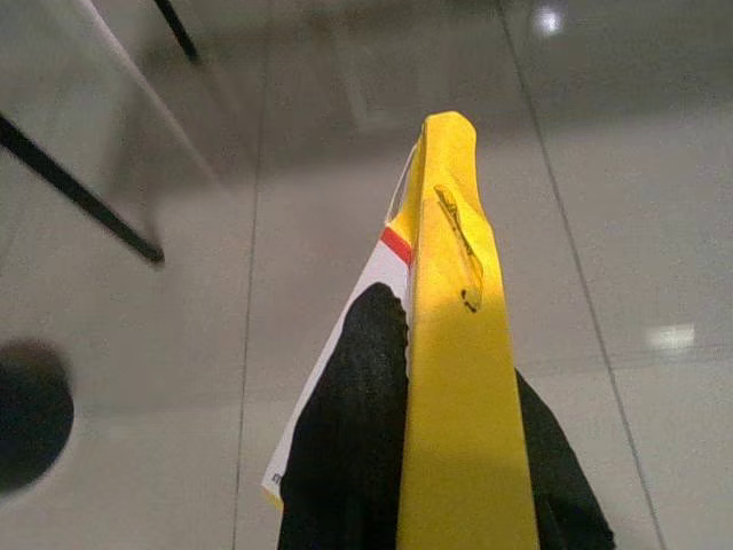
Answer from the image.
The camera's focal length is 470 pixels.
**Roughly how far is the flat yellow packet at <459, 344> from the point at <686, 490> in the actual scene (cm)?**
Approx. 66.5 cm

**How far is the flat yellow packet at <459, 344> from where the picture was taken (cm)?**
Approx. 7.2 cm

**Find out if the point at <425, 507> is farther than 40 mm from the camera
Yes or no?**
Yes

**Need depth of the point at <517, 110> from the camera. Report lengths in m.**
Approx. 0.862 m

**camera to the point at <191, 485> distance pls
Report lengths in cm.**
Approx. 67.0 cm

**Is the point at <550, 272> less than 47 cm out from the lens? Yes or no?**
No

